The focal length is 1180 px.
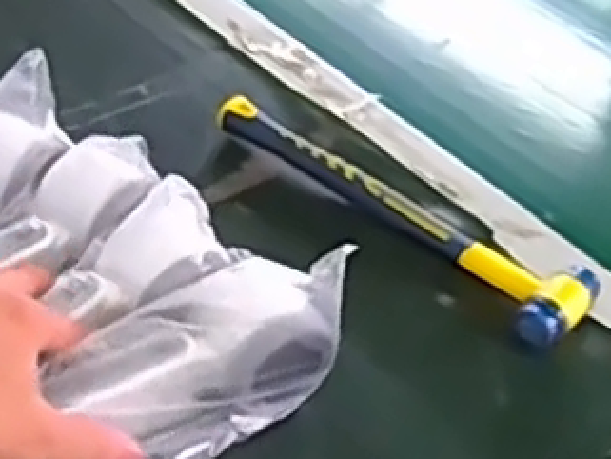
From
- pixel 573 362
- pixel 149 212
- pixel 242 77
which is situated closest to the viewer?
pixel 149 212

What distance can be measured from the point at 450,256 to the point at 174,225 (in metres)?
0.17

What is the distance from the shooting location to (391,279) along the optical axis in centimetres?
65.0

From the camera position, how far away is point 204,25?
830 millimetres

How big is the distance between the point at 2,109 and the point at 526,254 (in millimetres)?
299

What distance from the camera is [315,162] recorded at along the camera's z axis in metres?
0.70

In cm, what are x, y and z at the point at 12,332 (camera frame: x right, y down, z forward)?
(-12.2, 4.3, 48.8)

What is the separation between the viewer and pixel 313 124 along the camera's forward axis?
29.16 inches

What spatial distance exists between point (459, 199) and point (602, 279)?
101mm

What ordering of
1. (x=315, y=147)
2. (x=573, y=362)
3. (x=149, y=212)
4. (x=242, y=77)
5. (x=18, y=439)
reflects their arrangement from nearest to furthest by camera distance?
(x=18, y=439), (x=149, y=212), (x=573, y=362), (x=315, y=147), (x=242, y=77)

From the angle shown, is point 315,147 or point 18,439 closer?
point 18,439

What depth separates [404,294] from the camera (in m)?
0.64

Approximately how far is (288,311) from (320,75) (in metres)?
0.29

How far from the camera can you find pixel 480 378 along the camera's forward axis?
1.988 feet

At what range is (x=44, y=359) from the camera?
51.3cm

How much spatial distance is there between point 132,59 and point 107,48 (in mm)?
21

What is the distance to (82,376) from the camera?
52.6 cm

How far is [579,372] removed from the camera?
0.62 meters

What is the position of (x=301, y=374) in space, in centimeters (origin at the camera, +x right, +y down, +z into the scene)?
(-0.2, 6.8, 56.3)

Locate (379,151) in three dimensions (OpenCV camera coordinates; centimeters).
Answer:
(4.6, -4.9, 73.9)

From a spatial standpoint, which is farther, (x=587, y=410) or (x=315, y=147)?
(x=315, y=147)

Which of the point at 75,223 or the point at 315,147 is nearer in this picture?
the point at 75,223

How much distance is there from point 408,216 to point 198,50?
0.730ft
